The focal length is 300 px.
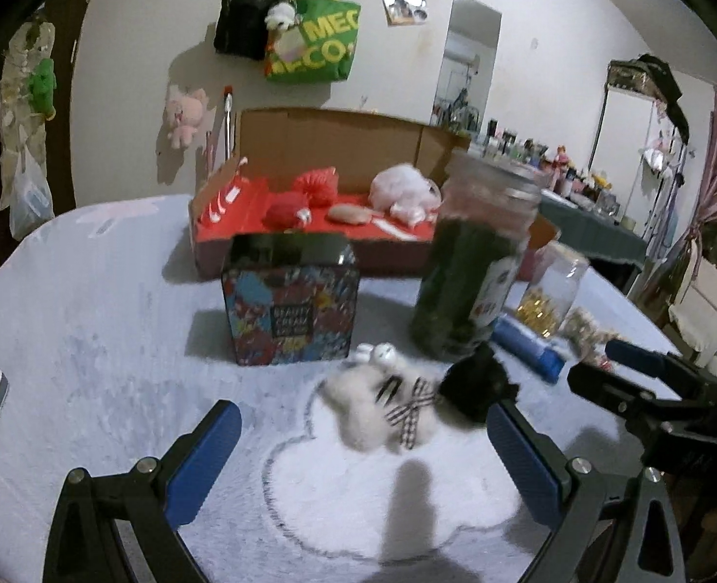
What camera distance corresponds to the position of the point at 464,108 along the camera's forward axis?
120.9cm

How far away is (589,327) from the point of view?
202 mm

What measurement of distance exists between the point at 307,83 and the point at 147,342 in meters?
1.153

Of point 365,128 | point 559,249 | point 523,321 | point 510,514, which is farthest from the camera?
point 365,128

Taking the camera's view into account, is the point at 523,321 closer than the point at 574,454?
No

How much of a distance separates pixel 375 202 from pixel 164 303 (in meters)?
0.309

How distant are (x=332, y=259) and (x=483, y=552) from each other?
0.511ft

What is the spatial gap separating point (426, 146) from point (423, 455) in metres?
0.457

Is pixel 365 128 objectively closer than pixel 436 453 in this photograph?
No

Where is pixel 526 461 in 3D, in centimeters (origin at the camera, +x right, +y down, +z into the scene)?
(5.0, 5.0, 6.8)

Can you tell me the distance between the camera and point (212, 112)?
97.5 centimetres

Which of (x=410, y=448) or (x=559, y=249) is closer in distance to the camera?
(x=410, y=448)

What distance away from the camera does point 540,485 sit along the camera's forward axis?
5.8 centimetres

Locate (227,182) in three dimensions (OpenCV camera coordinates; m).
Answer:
(-0.158, -0.134, 0.320)

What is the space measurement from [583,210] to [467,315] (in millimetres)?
1252

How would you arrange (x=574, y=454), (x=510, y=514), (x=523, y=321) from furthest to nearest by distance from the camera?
(x=523, y=321), (x=574, y=454), (x=510, y=514)

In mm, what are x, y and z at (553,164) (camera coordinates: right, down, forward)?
(926, -633, 1115)

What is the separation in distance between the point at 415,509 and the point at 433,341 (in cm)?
10.5

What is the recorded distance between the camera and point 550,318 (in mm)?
209

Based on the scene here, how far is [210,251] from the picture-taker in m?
0.206

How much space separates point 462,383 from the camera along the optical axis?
140 millimetres

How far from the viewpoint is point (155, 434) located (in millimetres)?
110

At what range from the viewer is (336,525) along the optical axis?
0.308ft
